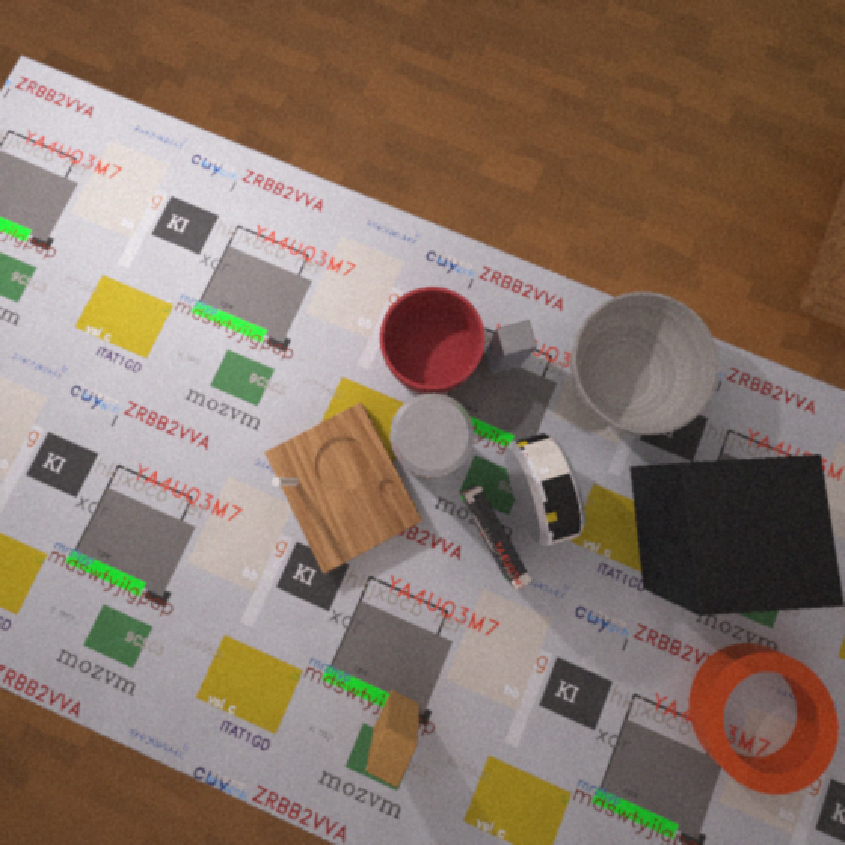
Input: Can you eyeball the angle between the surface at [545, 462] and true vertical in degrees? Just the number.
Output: 61
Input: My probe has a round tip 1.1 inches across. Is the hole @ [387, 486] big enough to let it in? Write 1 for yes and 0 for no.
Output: 0
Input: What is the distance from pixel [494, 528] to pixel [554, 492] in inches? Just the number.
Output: 2.3
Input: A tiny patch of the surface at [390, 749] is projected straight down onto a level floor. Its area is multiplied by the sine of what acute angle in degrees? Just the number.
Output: 90
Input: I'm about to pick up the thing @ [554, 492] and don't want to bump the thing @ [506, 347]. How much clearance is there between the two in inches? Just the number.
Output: 2.5
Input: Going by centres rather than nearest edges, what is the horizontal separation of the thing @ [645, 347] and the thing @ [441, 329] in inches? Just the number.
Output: 6.9
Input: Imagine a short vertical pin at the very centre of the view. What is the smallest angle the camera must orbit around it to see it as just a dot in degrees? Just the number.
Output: 7
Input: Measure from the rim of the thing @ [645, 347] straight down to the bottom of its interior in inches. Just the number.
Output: 1.8
